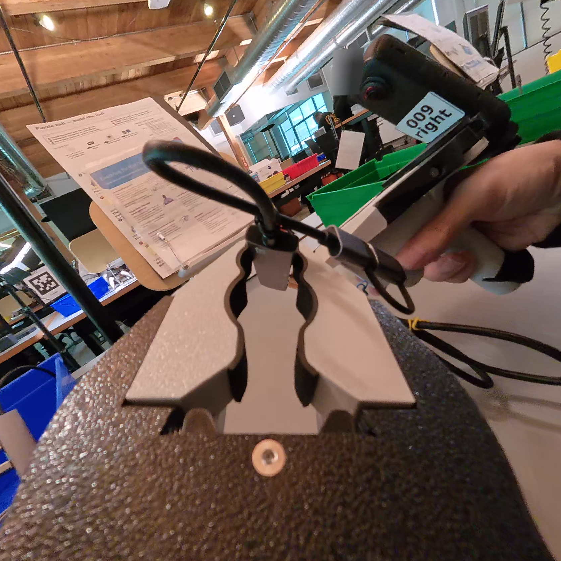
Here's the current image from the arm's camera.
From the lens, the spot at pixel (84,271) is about 76.6 in away.
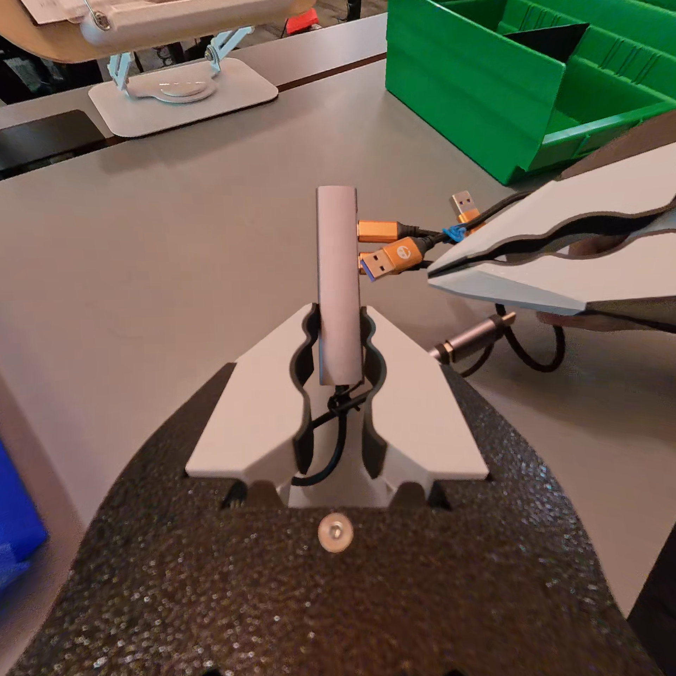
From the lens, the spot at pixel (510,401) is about 7.6 in away.
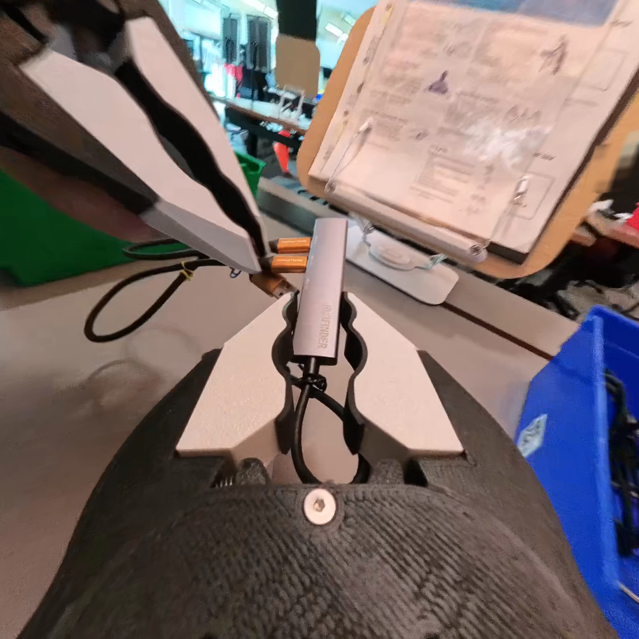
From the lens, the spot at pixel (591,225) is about 52.0 in away.
